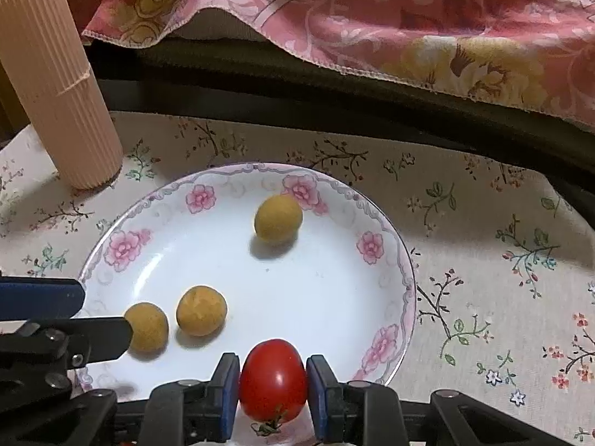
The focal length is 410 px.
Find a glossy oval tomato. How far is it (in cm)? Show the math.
Pixel: (274, 377)
Edges: (272, 339), (272, 423)
Apparent span = 423 - 339 = 84 px
Physical span ≈ 2.9 cm
Depth = focal length * physical span / apparent span = 410 * 2.9 / 84 = 14.2 cm
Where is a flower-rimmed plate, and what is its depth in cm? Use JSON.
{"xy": [338, 293], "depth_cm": 22.2}
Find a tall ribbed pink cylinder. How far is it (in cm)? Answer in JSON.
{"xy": [22, 7], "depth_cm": 17.6}
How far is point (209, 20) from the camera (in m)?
0.26
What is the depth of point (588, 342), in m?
0.19
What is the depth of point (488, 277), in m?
0.22
